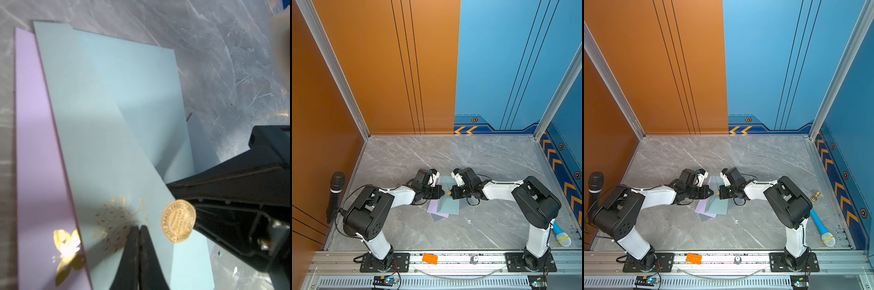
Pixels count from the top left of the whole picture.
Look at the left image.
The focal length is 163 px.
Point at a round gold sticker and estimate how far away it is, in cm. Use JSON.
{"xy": [178, 220], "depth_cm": 11.2}
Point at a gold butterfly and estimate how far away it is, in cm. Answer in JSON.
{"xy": [65, 250], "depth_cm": 8.3}
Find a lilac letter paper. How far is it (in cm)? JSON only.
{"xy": [39, 161], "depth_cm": 8.0}
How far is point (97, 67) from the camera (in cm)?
10.0
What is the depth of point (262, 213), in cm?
8.9
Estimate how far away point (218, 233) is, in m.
0.114
